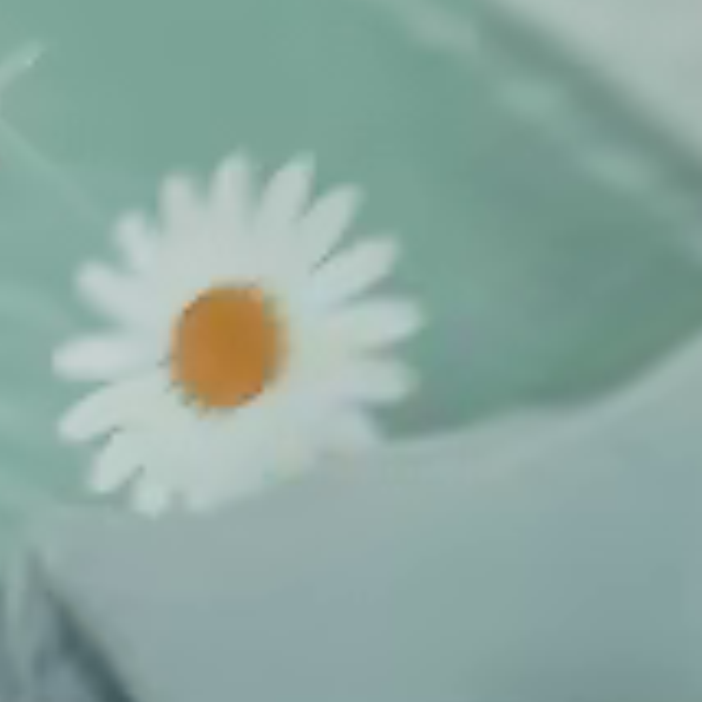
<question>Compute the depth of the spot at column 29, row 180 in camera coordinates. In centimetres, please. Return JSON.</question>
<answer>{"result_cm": 51.1}</answer>
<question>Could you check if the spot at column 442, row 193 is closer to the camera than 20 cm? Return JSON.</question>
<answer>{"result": false}</answer>
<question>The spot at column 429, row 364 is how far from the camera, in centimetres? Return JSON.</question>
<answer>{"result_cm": 43.0}</answer>
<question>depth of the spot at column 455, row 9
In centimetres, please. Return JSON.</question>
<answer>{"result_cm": 45.8}</answer>
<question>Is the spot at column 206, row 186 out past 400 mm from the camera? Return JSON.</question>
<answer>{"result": true}</answer>
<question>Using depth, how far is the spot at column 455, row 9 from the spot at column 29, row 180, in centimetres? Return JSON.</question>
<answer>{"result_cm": 15.6}</answer>
